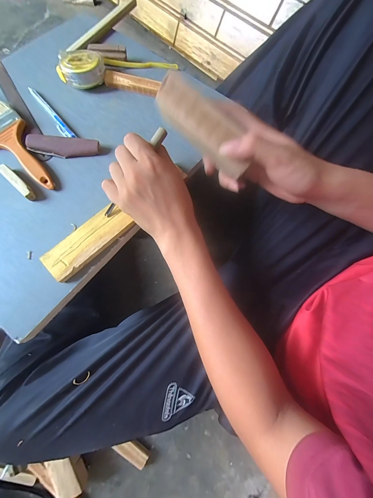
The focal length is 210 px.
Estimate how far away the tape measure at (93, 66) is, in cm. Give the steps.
Opposite edges: (56, 69), (178, 69)
Real size ≈ 20.7 cm
Apparent size = 178 - 56 = 122 px
Distance from the camera = focal length · real size / apparent size = 210 · 20.7 / 122 = 35.6 cm
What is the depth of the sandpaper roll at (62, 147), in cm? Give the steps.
Opposite edges: (24, 143), (99, 151)
Real size ≈ 11.3 cm
Apparent size = √((99 - 24)² + (151 - 143)²) = 75 px
Distance from the camera = focal length · real size / apparent size = 210 · 11.3 / 75 = 31.6 cm
